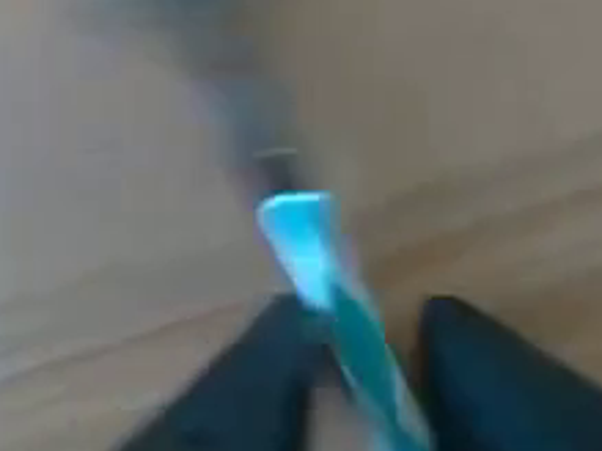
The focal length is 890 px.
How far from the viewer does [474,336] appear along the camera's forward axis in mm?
94

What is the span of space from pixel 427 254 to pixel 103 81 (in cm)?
4.3

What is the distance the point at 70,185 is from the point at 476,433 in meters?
0.055

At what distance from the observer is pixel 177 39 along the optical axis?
10.2 centimetres

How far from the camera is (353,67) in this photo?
0.100m

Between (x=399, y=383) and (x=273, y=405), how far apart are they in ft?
0.105

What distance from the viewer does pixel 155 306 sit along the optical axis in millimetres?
108

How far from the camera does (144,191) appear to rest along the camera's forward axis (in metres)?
0.106

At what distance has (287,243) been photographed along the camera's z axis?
10.3cm

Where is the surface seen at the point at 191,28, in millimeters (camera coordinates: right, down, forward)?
(-13, -23, 101)

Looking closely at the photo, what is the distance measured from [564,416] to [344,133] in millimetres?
42

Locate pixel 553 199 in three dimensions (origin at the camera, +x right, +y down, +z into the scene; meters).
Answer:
(0.029, -0.003, 0.101)

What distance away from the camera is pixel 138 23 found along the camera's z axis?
0.334ft

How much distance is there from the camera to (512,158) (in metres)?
0.101

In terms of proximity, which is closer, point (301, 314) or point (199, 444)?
point (199, 444)

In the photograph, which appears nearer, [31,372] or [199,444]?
[199,444]

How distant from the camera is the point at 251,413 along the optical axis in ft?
0.241

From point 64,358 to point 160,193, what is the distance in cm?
2.4

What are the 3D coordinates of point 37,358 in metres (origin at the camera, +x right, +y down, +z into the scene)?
(-0.033, 0.016, 0.111)

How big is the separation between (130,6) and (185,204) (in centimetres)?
2.4

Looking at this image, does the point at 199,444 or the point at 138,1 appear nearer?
the point at 199,444
